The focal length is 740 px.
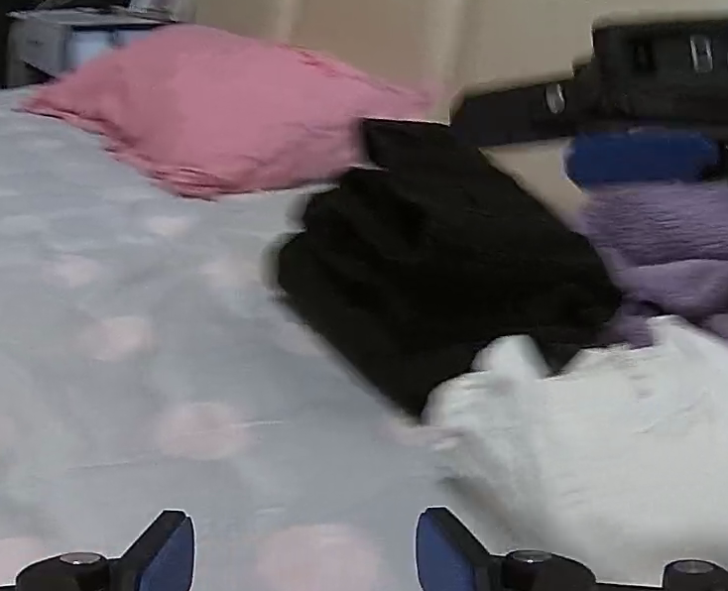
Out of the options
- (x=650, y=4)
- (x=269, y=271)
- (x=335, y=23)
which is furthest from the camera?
(x=335, y=23)

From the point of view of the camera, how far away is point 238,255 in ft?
2.548

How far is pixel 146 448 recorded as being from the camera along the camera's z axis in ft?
1.532

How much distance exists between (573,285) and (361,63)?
864 mm

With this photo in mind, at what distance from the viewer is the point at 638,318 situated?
641 millimetres

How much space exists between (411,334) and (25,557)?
317 millimetres

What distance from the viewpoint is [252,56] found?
108.9 cm

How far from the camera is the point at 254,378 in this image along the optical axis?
0.569 meters

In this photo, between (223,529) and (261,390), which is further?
(261,390)

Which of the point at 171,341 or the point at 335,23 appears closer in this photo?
the point at 171,341

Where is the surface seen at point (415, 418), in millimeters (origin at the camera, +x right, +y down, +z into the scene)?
(39, 93, 552)

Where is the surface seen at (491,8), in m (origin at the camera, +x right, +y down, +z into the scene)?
(0.202, -0.447, 1.079)

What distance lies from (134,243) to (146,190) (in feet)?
0.625

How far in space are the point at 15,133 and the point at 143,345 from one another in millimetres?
745

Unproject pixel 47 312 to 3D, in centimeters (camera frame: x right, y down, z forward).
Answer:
(-27.6, 1.2, 60.4)

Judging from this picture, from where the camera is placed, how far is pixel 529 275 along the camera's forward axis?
54.0 cm

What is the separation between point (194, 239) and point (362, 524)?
45.0 cm

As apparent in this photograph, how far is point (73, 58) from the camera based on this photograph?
1.622m

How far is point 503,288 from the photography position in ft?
1.744

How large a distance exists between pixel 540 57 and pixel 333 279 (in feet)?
1.985

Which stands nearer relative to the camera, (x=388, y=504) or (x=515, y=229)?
(x=388, y=504)

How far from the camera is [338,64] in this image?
3.507ft

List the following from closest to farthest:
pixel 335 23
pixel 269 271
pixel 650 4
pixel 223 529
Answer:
pixel 223 529 → pixel 269 271 → pixel 650 4 → pixel 335 23
